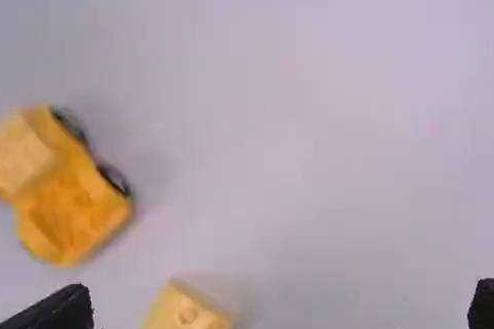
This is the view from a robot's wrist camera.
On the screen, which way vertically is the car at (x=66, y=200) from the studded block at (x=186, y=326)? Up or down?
up
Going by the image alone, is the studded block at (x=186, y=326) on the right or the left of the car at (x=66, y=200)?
right
